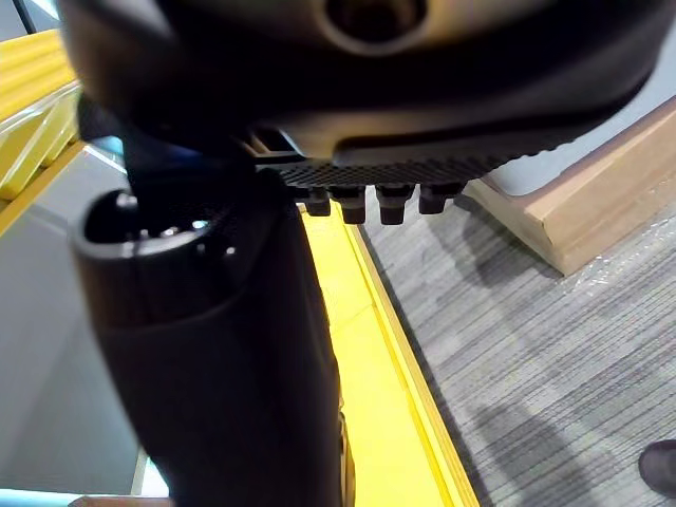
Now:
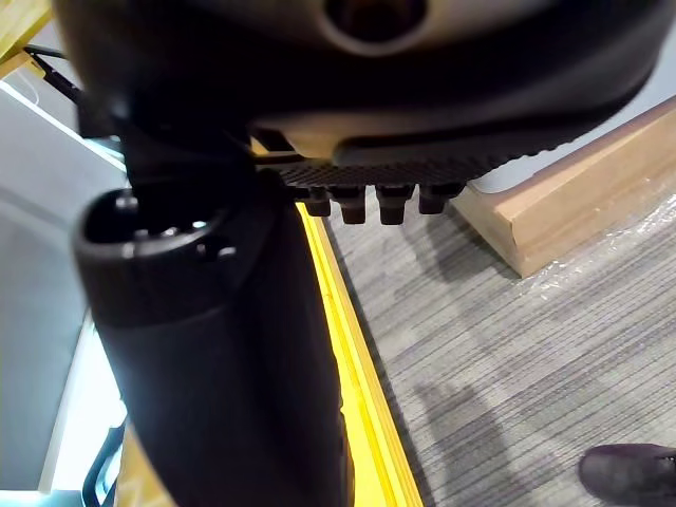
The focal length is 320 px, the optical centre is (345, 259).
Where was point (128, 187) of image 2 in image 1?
on the gripper
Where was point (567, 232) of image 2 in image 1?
[606, 227]
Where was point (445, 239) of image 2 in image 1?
[482, 244]
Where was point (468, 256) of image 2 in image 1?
[507, 259]
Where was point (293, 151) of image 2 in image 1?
on the gripper
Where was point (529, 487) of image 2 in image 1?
[588, 486]
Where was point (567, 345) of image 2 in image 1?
[618, 341]
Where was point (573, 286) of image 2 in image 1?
[619, 281]
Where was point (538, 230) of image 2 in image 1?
[573, 227]
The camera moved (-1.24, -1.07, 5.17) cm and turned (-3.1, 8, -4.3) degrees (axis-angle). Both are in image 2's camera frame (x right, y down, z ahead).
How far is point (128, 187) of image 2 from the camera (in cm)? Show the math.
Match in image 1: it moves with the camera, so can't triangulate
Depth by eye ≈ 4.9 cm
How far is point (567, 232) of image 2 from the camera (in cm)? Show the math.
Match in image 1: (606, 227)
Lens distortion: small
Without the rotation = (606, 227) rotated by (3.1, -8, 4.3) degrees = (542, 230)
Parallax in x = 542 − 567 = -25 px
Pixels from centre = 542 − 345 = 197 px
Depth = (focal length × move right − pixels from centre × move ahead) ÷ parallax = (320 × (-1.24) − 197 × 5.17) ÷ (-25) = (-396.8 − 1018.49) ÷ (-25) = -1415.29 ÷ (-25) = 56.6 cm
